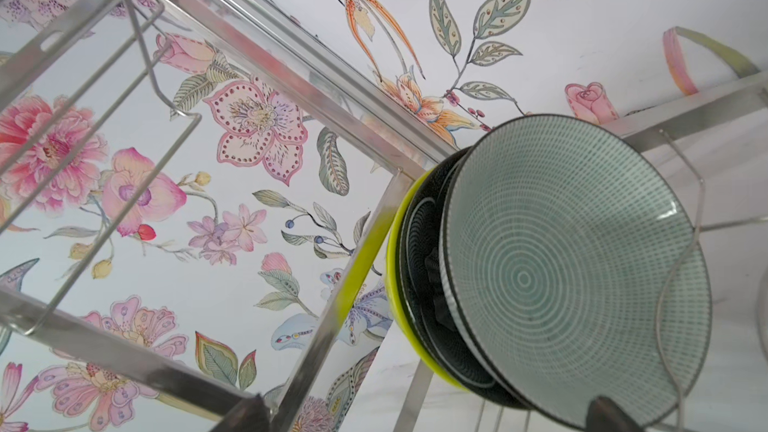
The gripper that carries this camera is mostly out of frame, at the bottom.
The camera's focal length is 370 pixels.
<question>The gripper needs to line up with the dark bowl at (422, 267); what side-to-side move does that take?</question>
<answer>right by 2 mm</answer>
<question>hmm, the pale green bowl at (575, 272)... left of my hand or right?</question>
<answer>right</answer>
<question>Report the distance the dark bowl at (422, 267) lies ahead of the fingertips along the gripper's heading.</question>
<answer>66 mm</answer>
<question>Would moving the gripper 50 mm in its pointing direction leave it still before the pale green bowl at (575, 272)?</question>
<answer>yes</answer>
